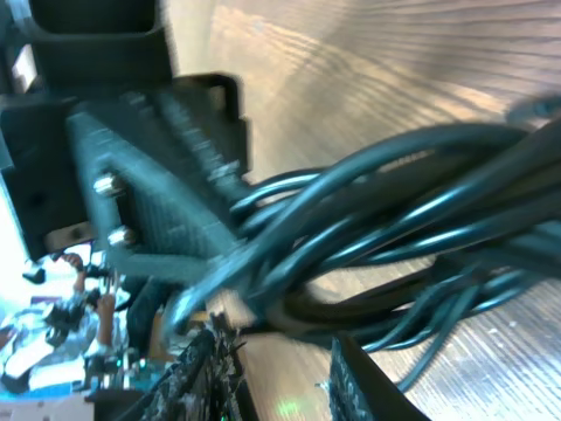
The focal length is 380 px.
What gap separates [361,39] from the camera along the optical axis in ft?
0.934

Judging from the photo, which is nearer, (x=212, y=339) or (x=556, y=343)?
(x=212, y=339)

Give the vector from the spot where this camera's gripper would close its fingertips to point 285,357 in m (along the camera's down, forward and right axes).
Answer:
(0.104, 0.263, 0.005)

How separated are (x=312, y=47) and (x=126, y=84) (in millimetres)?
254

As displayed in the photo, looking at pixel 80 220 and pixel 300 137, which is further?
pixel 300 137

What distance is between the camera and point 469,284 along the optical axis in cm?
11.6

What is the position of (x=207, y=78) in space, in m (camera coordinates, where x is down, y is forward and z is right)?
(-0.058, 0.168, -0.032)

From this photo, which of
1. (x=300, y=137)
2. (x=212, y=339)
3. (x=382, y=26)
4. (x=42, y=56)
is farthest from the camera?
(x=300, y=137)

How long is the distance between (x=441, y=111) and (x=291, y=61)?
218mm

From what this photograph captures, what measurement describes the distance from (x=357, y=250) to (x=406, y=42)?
0.662 feet

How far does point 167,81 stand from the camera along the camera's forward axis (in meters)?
0.148

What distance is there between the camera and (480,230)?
88 millimetres

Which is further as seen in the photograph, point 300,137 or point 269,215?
point 300,137

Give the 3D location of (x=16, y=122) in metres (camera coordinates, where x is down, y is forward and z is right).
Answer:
(-0.027, 0.117, -0.082)

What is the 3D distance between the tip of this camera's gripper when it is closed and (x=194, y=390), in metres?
0.034

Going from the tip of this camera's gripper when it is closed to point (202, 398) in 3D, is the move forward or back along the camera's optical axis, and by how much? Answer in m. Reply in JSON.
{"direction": "back", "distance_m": 0.026}

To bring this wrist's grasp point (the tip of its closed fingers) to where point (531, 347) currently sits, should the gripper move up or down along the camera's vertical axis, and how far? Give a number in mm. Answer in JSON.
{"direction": "down", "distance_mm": 24}

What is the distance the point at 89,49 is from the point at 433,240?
4.80 inches

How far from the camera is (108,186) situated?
12.3 centimetres

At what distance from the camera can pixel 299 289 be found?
0.100 m

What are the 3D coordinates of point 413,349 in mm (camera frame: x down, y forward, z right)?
(80, 219, 77)

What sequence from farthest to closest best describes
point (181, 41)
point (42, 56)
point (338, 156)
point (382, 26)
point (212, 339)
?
point (181, 41), point (338, 156), point (382, 26), point (42, 56), point (212, 339)

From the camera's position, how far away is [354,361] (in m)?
0.074

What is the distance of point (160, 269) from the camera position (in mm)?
127

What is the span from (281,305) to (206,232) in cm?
2.8

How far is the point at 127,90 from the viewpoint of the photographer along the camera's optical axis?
0.438 ft

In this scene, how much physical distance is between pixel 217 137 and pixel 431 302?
0.085 m
